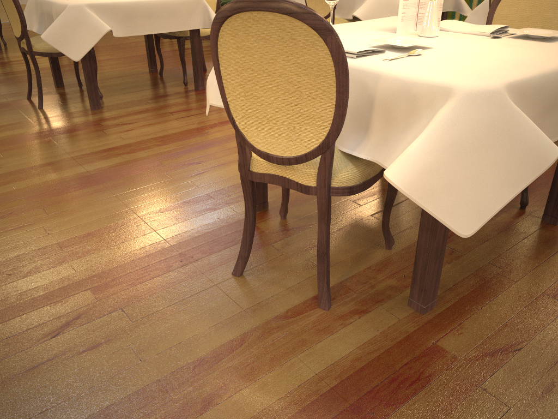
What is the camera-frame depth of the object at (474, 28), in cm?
197.6
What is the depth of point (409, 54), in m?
1.50
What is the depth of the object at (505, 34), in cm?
185.5
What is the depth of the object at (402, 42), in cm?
166.1
